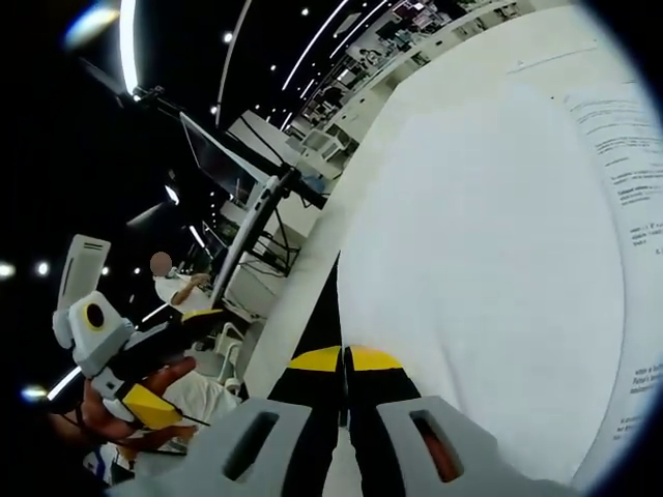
- Work out how far the surface at (421, 239) is from the camera's viewpoint. In mm, please. Return JSON.
- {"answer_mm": 181}
- The surface at (394, 149): more than 100 mm from the lens or not? Return JSON.
- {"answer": true}
- So is the surface at (487, 308) further from the camera than 200 mm, would you say? Return JSON.
- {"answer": false}
